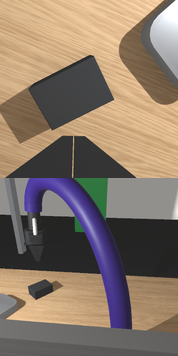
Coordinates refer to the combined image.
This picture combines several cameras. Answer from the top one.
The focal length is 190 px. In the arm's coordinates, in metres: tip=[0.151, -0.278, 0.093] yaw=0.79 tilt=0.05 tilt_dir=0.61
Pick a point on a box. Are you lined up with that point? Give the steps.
Box: at (71, 92)
Going straight down, the gripper lands at: (69, 95)
Offset right in the picture ≈ 0.002 m
Offset up in the picture ≈ 0.004 m
Picture right, in the arm's axes = (cos(yaw), sin(yaw)) = (cos(0.79), sin(0.79)) = (0.704, 0.710)
Picture up, in the arm's axes = (-sin(yaw), cos(yaw)) = (-0.710, 0.704)
Move = offset right * picture right + offset up * picture up = 0.002 * (0.704, 0.710) + 0.004 * (-0.710, 0.704) = (-0.001, 0.004) m
Goal = tip + move = (0.151, -0.278) + (-0.001, 0.004) = (0.150, -0.274) m
Length of the move = sqrt((-0.001)^2 + 0.004^2) = 0.004 m
Lined up (within 0.02 m)? 0.004 < 0.02, so yes
